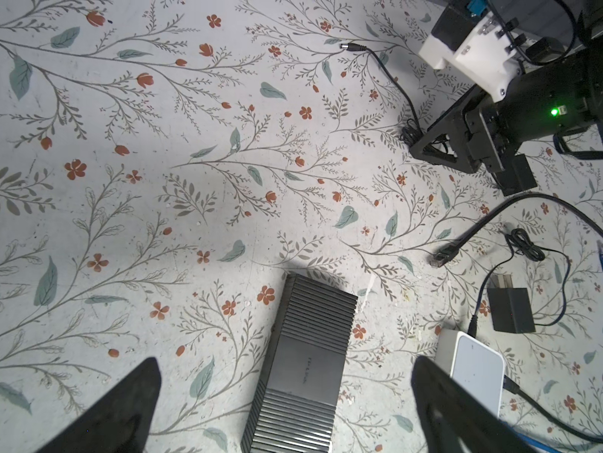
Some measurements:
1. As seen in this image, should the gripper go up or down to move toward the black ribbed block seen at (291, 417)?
down
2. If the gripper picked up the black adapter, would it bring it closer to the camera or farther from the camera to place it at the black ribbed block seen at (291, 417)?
closer
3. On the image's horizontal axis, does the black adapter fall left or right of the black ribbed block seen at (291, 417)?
right
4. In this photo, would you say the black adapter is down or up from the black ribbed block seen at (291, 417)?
up
